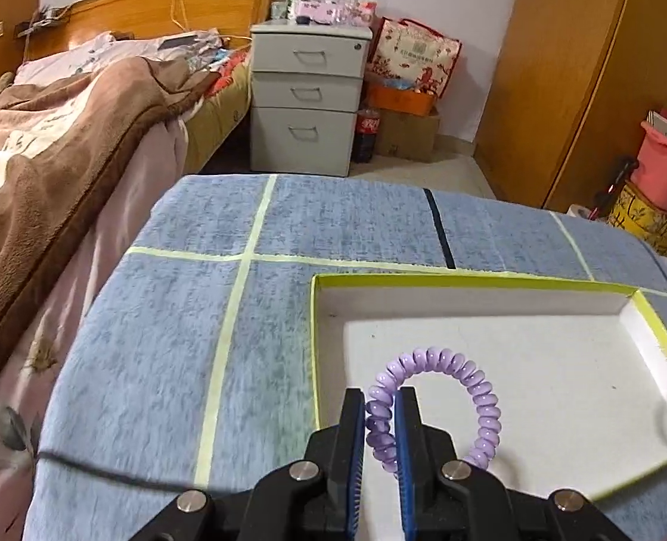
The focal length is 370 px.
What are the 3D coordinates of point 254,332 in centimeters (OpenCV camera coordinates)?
(-4.8, 3.7, 21.8)

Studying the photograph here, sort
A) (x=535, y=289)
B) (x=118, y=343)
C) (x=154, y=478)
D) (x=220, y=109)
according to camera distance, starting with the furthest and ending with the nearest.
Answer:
(x=220, y=109) > (x=535, y=289) > (x=118, y=343) > (x=154, y=478)

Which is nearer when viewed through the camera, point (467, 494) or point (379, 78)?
point (467, 494)

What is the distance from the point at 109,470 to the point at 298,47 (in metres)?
1.226

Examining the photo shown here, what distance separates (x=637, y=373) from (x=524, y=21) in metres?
1.522

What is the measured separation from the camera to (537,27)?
0.992m

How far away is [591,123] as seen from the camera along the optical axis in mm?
801

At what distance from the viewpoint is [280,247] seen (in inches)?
10.93

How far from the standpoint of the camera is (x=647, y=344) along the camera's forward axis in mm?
219

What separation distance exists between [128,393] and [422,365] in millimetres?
160

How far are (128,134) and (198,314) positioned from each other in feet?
1.641

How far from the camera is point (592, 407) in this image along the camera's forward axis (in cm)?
18.6

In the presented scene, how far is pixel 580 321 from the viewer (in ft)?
0.806

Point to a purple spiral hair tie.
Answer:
(444, 365)

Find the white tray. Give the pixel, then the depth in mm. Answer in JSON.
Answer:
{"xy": [503, 288], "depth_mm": 231}

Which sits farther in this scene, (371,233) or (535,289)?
(371,233)

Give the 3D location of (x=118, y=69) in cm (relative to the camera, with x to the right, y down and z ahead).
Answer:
(-54.3, -50.5, 69.4)

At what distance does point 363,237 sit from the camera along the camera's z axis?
29.6 cm

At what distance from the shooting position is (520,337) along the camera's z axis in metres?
0.228
